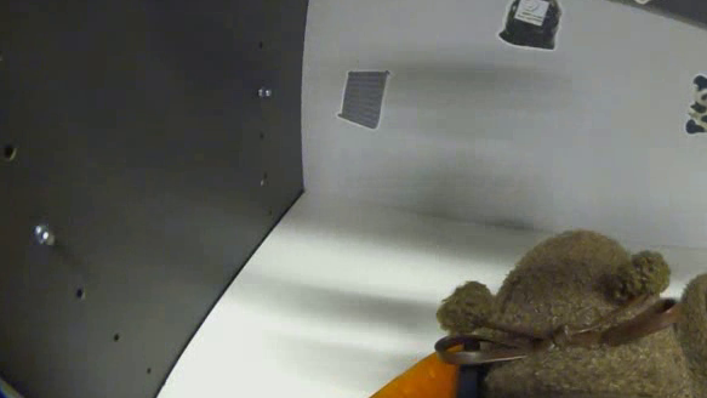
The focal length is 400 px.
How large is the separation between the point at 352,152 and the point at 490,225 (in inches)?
5.96

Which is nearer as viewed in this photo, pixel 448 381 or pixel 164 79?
pixel 448 381

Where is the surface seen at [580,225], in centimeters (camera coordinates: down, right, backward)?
(3.3, 21.2, -32.2)

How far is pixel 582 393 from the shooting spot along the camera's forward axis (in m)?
0.07

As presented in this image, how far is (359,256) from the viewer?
282 millimetres

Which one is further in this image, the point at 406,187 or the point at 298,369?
the point at 406,187

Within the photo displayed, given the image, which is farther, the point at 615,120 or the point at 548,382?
the point at 615,120

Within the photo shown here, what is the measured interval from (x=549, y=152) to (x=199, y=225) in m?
0.27

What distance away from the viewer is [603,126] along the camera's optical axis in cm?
26.2

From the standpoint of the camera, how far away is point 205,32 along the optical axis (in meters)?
0.18

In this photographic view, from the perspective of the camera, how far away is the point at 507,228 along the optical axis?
32.7cm

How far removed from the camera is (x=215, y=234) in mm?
238

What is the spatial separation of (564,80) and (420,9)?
13.0 centimetres

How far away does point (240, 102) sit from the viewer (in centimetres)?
23.4

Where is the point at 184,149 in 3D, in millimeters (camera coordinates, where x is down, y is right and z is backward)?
(-26, -93, -194)

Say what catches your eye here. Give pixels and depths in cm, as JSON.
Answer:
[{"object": "white shelf", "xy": [325, 316], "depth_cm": 23.0}, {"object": "brown fuzzy shoe", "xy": [575, 329], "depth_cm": 9.7}]

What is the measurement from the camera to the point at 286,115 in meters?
0.30

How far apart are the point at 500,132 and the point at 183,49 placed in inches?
9.75
